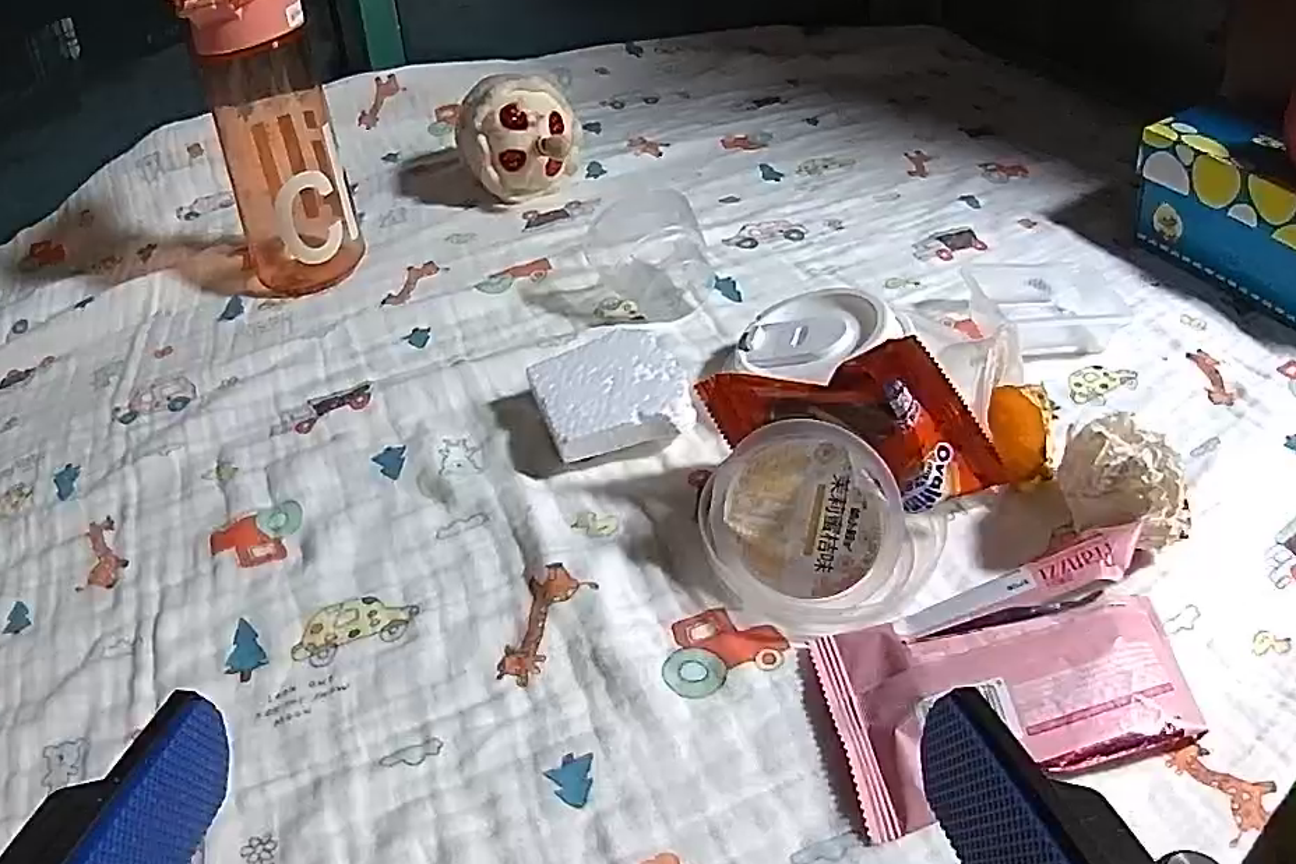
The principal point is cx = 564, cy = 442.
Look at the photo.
Prompt: Give the position of the round toy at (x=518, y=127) in the camera frame (x right, y down, z forward), in cm.
Response: (-3.2, -21.7, 53.7)

